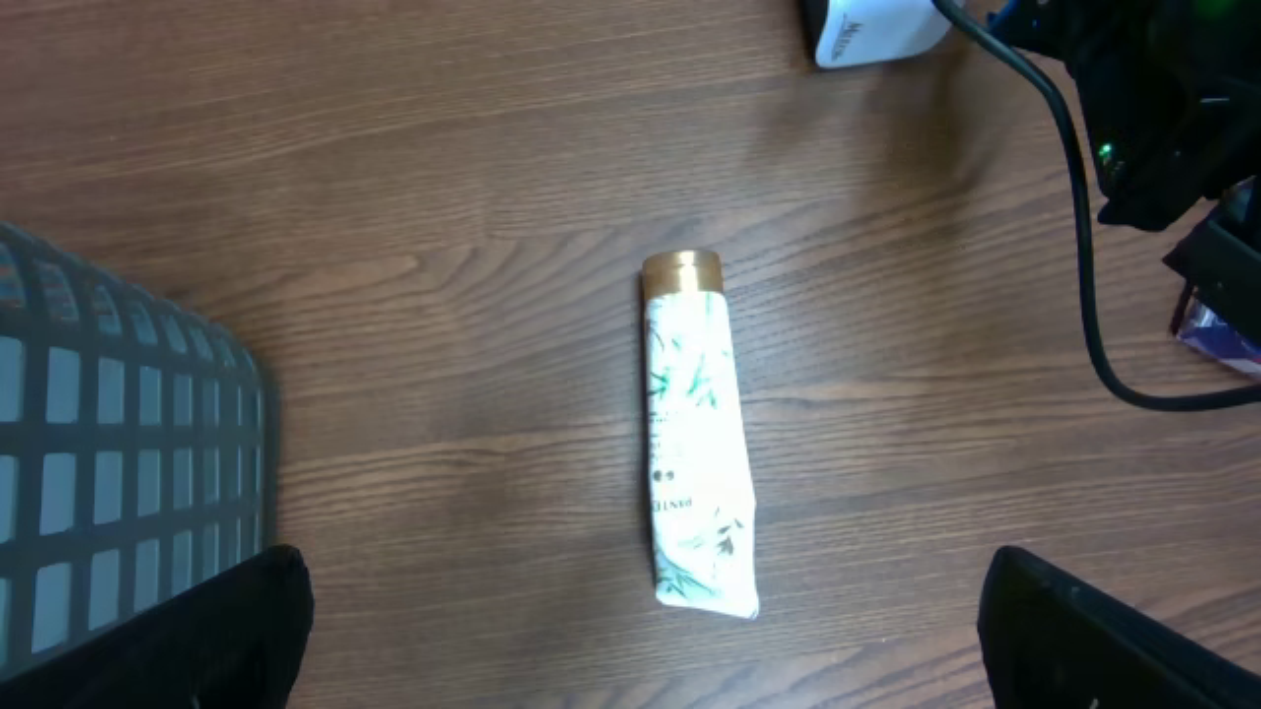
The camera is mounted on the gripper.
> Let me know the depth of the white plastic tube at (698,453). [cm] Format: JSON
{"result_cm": 35.6}
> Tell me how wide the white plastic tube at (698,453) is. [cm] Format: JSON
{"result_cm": 5.4}
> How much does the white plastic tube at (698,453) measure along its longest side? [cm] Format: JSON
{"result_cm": 20.1}
